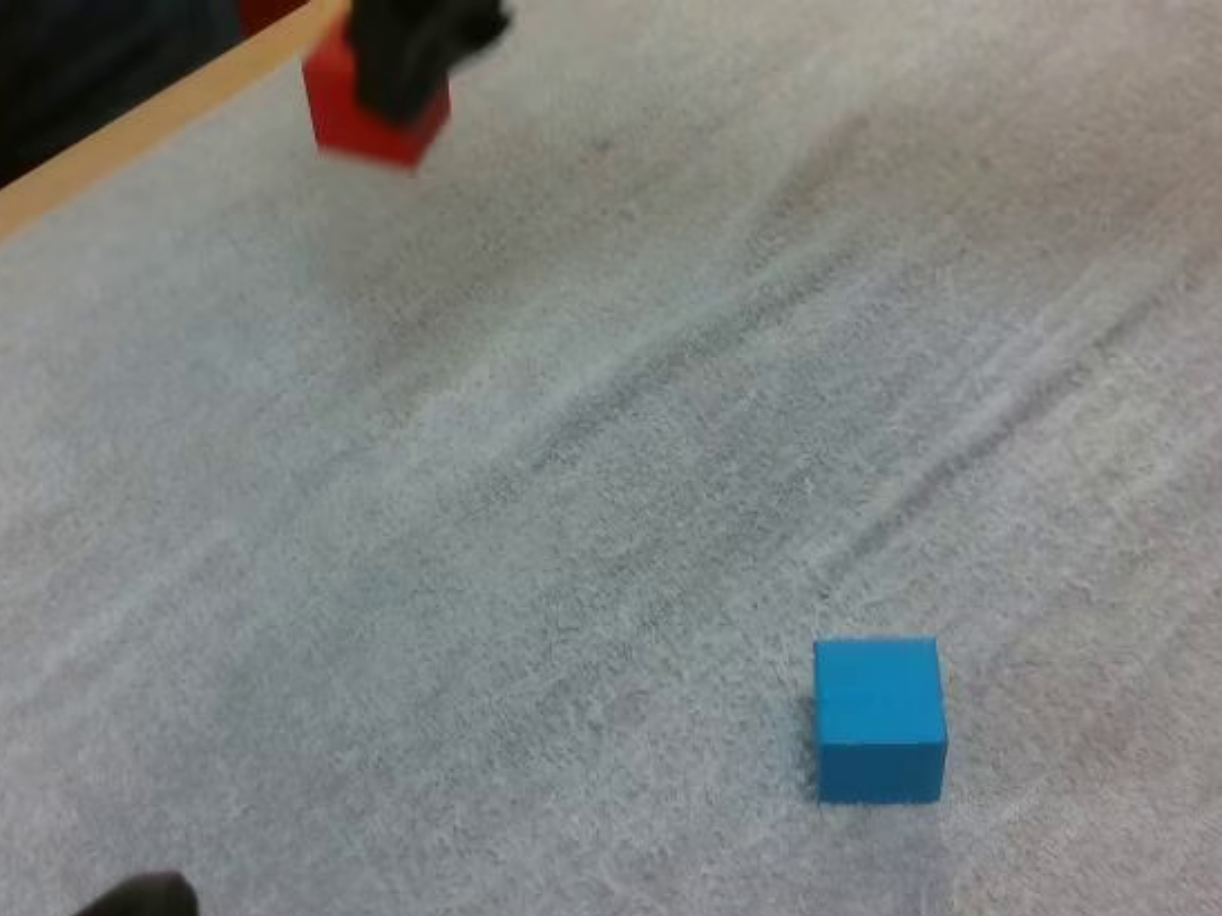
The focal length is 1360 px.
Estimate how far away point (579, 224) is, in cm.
60.2
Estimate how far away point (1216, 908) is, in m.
0.39
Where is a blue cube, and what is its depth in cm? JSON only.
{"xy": [881, 716], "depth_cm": 39.9}
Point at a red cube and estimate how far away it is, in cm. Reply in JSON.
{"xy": [349, 121], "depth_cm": 49.9}
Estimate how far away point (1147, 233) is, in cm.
54.1
